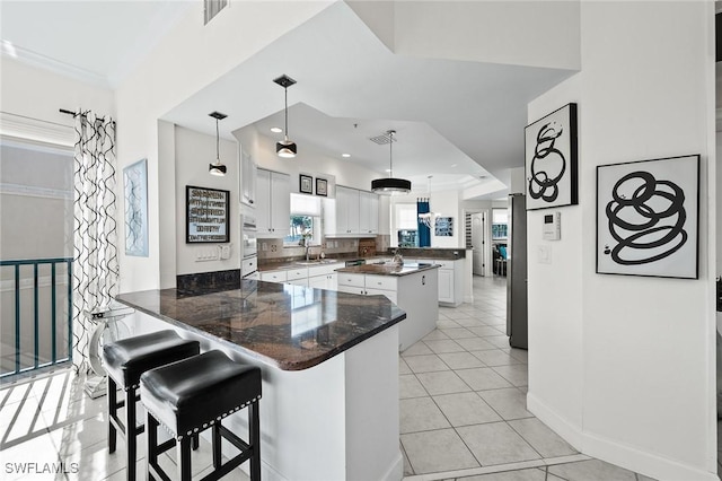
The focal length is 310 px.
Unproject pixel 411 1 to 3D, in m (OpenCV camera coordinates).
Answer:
(0.29, -1.37, 1.79)

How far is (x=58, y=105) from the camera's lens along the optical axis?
9.42 feet

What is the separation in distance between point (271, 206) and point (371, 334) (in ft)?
11.8

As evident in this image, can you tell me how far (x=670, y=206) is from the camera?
1.65m

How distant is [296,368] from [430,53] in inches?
71.4

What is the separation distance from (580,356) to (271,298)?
203 centimetres

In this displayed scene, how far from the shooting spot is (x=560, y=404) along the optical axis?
2094 millimetres

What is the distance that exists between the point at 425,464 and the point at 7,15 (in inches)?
165

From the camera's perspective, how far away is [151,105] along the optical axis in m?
2.75

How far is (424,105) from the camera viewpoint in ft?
8.07

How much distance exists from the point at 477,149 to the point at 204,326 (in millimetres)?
3348

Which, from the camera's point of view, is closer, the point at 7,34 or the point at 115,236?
the point at 7,34

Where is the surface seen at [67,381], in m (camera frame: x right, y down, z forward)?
(-2.71, 1.29, 2.87)

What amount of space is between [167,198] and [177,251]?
1.59 feet

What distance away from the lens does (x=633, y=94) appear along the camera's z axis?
1748mm

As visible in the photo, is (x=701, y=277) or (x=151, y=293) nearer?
(x=701, y=277)

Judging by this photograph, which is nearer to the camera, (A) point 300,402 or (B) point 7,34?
(A) point 300,402

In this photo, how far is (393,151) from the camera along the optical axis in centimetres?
521

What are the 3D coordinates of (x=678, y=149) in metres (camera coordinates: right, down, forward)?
(1.67, -0.48, 1.64)

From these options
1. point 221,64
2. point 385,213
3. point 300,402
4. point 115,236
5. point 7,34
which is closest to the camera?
point 300,402

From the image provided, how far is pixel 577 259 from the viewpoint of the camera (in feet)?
6.49

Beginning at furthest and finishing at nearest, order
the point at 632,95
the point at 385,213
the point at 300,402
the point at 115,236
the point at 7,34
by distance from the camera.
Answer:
the point at 385,213 > the point at 115,236 > the point at 7,34 > the point at 632,95 > the point at 300,402

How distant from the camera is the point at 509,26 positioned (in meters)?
1.88
